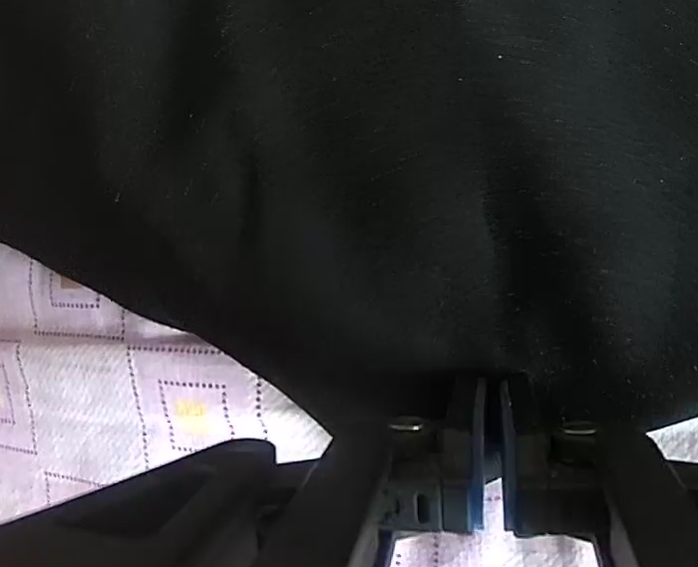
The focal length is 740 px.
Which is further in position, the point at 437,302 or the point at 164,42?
the point at 164,42

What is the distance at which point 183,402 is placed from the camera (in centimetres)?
19.4

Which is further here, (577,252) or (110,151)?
(110,151)

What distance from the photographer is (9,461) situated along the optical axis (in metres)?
0.225

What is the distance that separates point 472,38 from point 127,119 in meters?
0.093

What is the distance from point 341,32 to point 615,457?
119mm

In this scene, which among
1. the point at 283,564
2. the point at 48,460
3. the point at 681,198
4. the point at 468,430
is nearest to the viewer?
the point at 283,564

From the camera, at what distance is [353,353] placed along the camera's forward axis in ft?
0.551

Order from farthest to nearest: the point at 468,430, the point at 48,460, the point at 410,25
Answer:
the point at 48,460, the point at 410,25, the point at 468,430

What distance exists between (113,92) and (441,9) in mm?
91

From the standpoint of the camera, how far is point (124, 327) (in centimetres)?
20.3

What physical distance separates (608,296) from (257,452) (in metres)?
0.084

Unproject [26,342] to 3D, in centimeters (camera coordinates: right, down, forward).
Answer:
(-10.3, 2.0, 22.1)

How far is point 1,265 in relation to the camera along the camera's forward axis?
0.745 feet

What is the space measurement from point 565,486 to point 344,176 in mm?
92

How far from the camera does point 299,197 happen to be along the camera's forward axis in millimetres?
171

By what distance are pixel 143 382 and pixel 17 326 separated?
5.6 centimetres

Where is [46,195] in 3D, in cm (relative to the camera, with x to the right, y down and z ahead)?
(-8.9, -2.3, 20.3)

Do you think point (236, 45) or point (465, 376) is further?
point (236, 45)

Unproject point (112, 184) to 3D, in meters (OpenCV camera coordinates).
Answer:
(-0.064, -0.025, 0.190)

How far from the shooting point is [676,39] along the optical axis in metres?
0.139

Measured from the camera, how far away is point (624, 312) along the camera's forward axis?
14.4 cm

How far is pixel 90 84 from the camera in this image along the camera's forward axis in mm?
192
